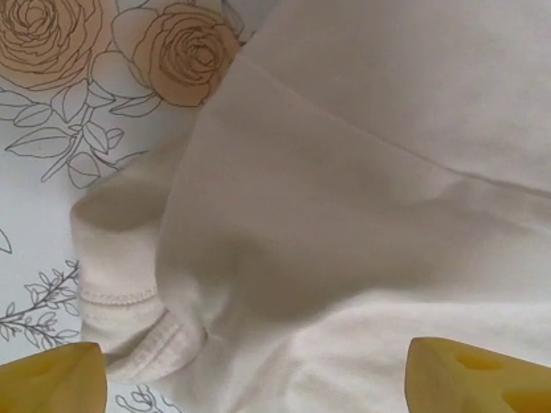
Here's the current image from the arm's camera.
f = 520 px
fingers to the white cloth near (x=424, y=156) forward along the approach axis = 2 in.
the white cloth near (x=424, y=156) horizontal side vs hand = Right.
